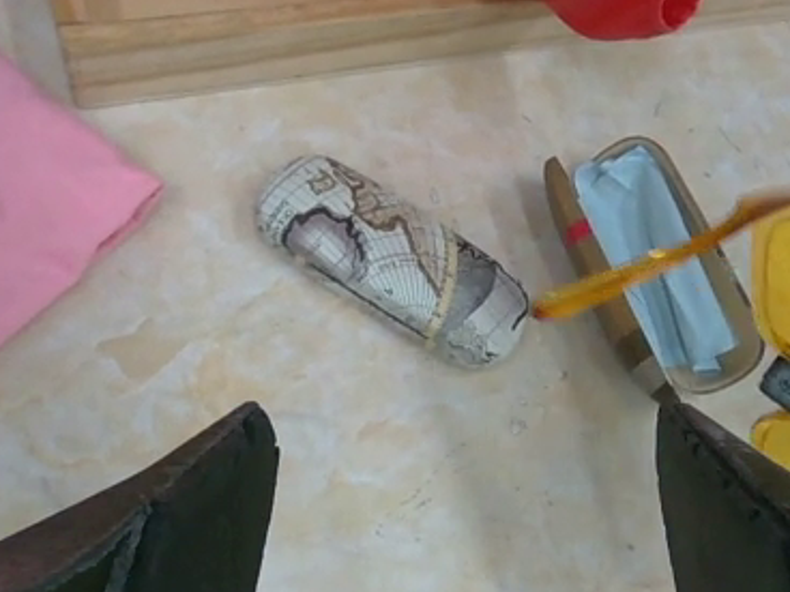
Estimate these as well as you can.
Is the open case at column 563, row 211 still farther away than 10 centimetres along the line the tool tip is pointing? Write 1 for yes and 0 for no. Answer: 1
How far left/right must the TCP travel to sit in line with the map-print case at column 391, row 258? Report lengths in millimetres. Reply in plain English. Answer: The left/right gap between the gripper fingers and the map-print case at column 391, row 258 measures 39 millimetres left.
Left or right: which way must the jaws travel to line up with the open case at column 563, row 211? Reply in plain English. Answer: To bring the tool in line with the open case at column 563, row 211, nudge it right.
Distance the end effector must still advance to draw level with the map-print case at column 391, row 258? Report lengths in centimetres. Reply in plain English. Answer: The along-axis distance from the fingertips to the map-print case at column 391, row 258 works out to 22.3 centimetres.
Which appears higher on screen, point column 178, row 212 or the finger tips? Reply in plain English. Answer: Point column 178, row 212 is higher in the shot.
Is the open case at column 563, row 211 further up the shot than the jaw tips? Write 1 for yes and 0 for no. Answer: 1.
